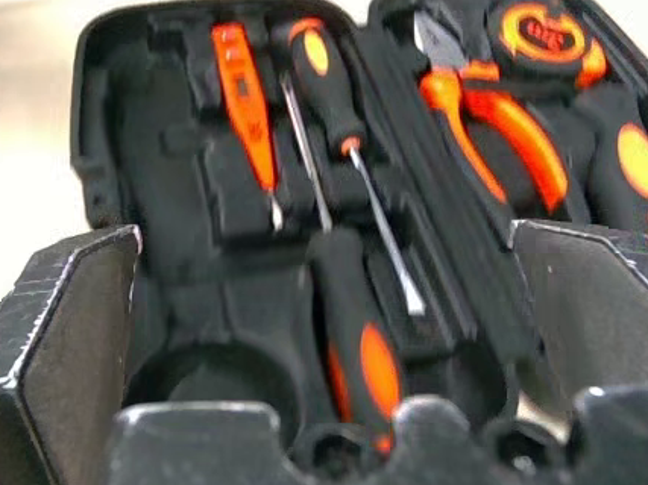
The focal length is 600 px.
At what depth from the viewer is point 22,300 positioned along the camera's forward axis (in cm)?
6.6

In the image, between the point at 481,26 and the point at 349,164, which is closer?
the point at 349,164

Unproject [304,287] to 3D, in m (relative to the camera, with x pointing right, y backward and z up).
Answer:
(-0.007, -0.225, -0.016)

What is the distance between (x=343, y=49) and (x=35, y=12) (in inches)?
6.33

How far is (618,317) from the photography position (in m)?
0.076

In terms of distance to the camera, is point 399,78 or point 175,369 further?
point 399,78

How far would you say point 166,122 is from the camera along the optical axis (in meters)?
0.268

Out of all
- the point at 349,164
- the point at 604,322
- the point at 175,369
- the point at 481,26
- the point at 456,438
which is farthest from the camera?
the point at 481,26

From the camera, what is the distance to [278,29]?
1.029 ft

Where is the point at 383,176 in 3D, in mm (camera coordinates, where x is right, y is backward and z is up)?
(25, -261, 29)

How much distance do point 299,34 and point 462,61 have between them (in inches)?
3.34

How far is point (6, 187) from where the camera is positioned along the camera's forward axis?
239 mm

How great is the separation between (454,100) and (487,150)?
2.9cm

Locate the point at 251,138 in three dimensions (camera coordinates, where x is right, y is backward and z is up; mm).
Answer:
(-32, -265, 46)

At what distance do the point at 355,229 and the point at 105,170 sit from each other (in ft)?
0.340

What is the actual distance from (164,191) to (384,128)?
0.103 meters

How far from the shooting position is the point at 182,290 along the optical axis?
0.716ft

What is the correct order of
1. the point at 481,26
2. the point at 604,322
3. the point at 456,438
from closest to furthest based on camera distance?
the point at 456,438 → the point at 604,322 → the point at 481,26

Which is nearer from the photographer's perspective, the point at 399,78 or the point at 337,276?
the point at 337,276

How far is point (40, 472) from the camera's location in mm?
61

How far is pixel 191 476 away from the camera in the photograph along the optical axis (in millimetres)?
54

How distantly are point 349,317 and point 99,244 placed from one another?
142 mm

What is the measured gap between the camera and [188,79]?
280mm
